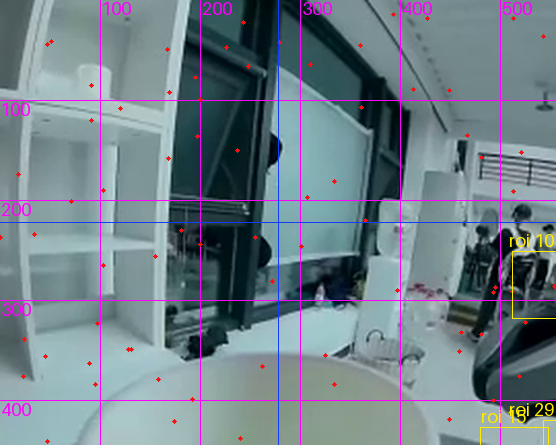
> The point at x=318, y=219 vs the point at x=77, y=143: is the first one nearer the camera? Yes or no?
no
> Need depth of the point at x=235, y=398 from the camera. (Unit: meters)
0.09 m
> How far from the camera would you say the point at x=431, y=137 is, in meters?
3.90 m
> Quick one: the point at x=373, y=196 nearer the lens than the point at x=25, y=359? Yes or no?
no
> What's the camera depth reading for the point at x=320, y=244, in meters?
2.58 m
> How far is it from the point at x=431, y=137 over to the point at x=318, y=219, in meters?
2.41 m
